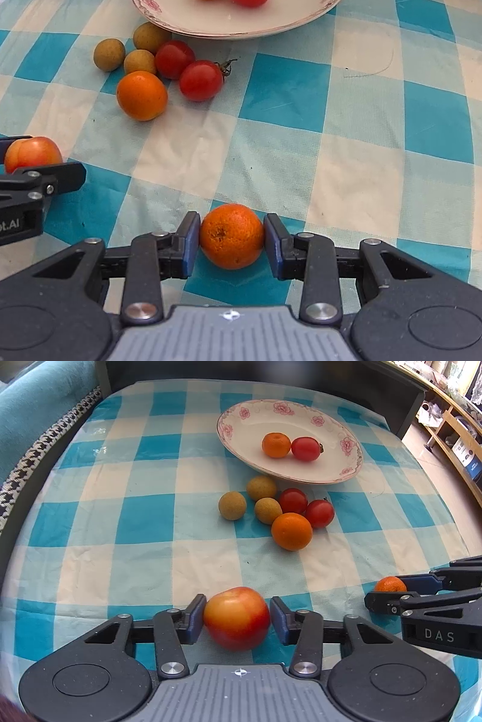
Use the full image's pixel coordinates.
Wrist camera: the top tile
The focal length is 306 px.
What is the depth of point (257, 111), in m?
0.202
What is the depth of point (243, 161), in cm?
18.8
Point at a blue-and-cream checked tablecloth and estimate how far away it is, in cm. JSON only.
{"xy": [352, 126], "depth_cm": 18.9}
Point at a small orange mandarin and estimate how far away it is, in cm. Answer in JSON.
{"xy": [231, 236], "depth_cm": 12.9}
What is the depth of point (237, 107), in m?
0.205
